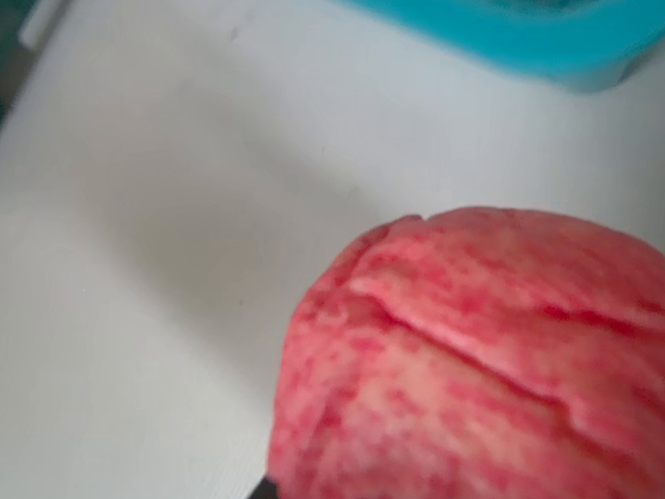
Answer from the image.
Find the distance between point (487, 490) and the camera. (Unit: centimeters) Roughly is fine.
6
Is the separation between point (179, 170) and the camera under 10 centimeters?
No.
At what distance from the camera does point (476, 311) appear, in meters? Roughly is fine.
0.07
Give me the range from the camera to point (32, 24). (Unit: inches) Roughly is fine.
16
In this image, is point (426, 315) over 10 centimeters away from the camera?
No.
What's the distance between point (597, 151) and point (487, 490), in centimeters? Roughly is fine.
15
